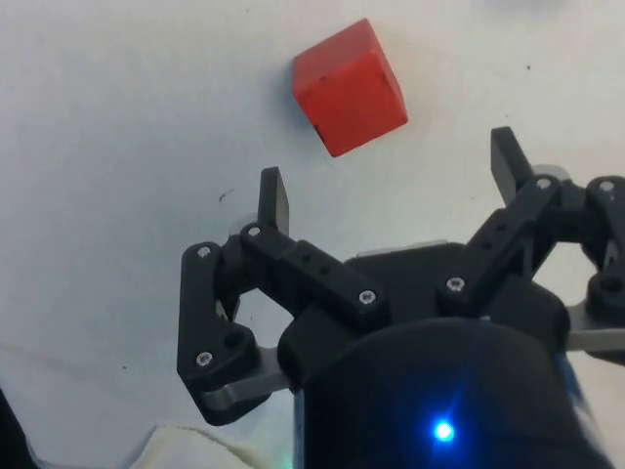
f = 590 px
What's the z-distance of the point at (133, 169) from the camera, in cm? The depth is 41.5 cm.
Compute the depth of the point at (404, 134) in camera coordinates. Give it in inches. Around 15.6 in.
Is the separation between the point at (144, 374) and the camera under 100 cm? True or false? true
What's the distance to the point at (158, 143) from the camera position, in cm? About 40.2 cm.
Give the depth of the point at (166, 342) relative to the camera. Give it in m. It's about 0.525 m away.
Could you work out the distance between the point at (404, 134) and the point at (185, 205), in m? 0.166 m
